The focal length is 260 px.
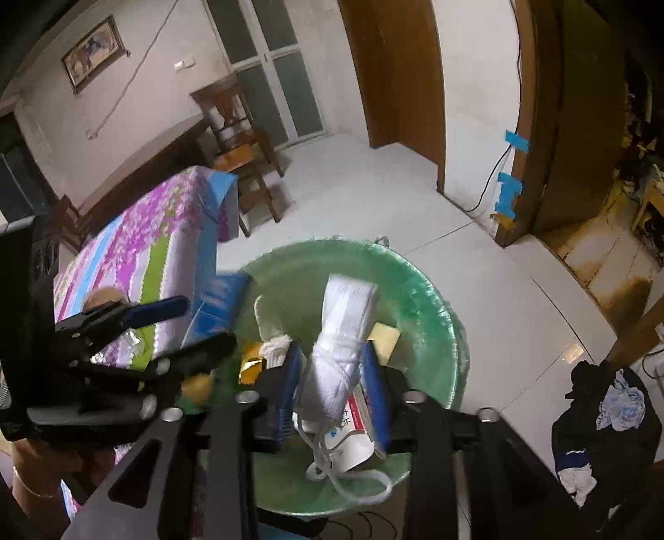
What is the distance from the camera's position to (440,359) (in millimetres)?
181

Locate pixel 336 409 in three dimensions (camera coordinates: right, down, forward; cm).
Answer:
(0.3, 5.8, 10.8)

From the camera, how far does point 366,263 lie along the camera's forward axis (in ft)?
0.82

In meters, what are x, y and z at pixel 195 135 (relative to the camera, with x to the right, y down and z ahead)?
(-0.759, -0.833, 1.118)

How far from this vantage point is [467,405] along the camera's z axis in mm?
720

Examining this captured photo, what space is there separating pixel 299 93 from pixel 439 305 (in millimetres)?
2530

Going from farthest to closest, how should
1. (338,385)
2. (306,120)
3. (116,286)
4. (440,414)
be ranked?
1. (306,120)
2. (116,286)
3. (338,385)
4. (440,414)

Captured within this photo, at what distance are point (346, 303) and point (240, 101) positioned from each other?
237.8 cm

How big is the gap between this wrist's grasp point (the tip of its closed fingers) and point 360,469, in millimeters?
132

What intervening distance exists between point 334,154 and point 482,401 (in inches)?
79.51

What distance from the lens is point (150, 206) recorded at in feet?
1.57

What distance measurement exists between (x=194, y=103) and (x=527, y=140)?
2.36m

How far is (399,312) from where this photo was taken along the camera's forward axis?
10.32 inches

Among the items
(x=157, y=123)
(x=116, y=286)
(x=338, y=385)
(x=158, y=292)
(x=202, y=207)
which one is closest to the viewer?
(x=338, y=385)

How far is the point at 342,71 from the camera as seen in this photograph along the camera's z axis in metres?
1.56

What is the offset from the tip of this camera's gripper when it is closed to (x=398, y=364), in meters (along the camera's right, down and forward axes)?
(0.077, 0.057, 0.148)

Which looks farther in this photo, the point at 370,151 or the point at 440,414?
the point at 370,151

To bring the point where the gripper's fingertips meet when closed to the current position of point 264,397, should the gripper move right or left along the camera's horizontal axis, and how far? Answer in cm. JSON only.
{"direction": "left", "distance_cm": 2.4}

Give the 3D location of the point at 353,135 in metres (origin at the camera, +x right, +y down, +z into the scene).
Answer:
(0.215, -1.390, 2.105)

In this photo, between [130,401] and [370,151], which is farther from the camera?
[370,151]

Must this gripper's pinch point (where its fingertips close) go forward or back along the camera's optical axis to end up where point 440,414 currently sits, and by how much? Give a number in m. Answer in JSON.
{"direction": "back", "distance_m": 0.063}

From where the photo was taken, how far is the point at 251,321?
0.28 meters

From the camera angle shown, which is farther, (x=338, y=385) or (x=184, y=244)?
(x=184, y=244)

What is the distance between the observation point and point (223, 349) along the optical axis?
0.443ft

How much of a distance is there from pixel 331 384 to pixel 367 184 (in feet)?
5.38

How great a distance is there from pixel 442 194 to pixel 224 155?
4.543 feet

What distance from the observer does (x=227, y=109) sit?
5.498 ft
